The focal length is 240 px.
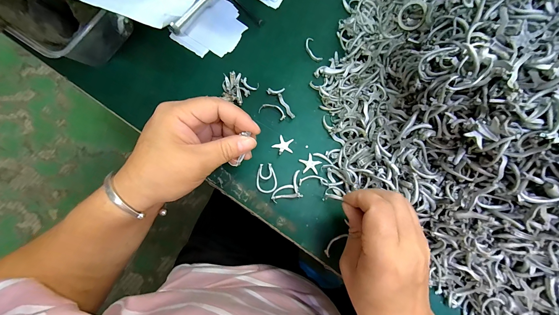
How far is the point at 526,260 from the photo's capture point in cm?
21.7

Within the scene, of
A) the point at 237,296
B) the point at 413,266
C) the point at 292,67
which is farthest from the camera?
the point at 292,67

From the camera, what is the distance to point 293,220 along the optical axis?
0.27m

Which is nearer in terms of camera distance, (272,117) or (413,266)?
(413,266)

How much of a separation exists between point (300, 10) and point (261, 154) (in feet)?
0.64

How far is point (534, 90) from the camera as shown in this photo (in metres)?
0.18

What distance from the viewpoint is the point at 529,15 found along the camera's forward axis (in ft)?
0.63

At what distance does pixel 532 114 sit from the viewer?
0.583 feet

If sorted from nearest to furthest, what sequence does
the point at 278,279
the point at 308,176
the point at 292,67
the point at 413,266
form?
1. the point at 413,266
2. the point at 308,176
3. the point at 292,67
4. the point at 278,279

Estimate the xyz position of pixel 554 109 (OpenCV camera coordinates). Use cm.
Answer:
(20.0, -3.5, 17.4)

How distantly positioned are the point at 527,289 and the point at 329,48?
312mm

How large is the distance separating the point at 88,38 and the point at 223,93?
14.6 cm

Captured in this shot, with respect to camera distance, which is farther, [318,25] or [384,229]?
[318,25]

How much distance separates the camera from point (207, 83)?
11.24 inches

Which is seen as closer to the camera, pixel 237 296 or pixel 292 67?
pixel 237 296

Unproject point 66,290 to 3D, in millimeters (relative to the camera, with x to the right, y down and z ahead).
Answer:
(-180, 112, 203)

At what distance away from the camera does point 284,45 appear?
0.30 meters

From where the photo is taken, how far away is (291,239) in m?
0.26

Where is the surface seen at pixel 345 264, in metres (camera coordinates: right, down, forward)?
(0.056, 0.091, 0.204)

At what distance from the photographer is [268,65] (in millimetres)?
294

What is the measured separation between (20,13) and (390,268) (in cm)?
38.6

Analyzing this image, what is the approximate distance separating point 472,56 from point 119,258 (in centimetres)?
34.0

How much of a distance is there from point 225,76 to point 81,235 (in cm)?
20.7
